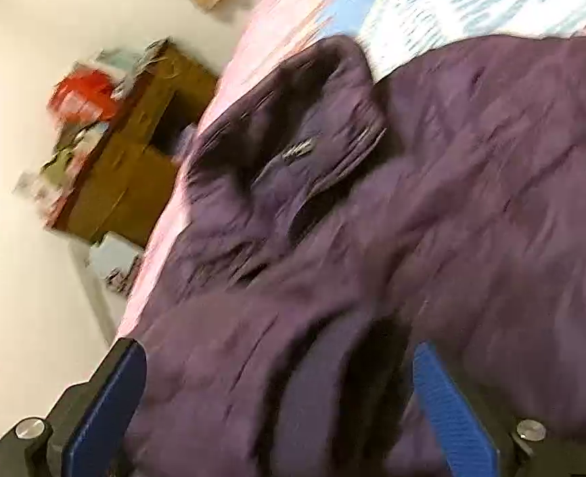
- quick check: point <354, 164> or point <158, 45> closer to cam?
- Point <354, 164>.
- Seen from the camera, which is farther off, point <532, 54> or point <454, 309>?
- Point <532, 54>.
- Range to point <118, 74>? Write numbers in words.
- Two hundred eighteen centimetres.
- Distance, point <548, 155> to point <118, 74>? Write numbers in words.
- Two hundred fifty-one centimetres.
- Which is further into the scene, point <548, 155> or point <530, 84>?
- Point <530, 84>.
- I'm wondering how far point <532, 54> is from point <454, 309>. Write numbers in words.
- Fourteen centimetres.
